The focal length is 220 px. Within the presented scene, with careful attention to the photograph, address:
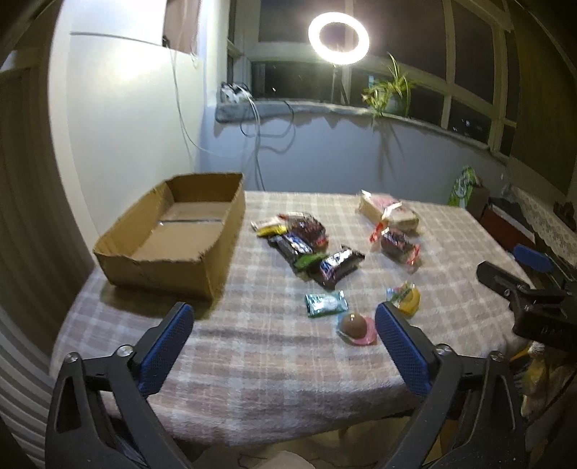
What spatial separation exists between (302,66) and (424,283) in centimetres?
153.4

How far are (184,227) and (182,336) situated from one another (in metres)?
0.303

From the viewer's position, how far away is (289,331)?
211mm

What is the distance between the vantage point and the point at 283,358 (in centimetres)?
18.6

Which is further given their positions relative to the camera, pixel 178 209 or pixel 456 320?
pixel 178 209

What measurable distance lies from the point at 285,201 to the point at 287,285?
0.227 metres

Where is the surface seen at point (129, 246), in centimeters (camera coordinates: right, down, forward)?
(-23.8, 0.9, 28.2)

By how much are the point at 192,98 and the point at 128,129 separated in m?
0.353

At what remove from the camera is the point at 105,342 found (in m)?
0.170

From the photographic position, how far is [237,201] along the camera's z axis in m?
0.327

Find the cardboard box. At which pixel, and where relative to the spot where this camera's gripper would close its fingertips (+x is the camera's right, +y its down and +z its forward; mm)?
(173,238), offset (-180, -38, 200)

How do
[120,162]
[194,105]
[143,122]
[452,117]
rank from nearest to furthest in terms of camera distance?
1. [120,162]
2. [143,122]
3. [194,105]
4. [452,117]

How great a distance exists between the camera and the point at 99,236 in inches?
11.12

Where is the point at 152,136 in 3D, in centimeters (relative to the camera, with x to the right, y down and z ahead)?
(-31.3, -24.8, 41.8)

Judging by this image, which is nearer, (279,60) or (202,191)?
(202,191)

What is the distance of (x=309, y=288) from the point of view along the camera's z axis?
26.1cm

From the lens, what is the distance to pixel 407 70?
3.551 ft

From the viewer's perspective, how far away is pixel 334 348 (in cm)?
19.4
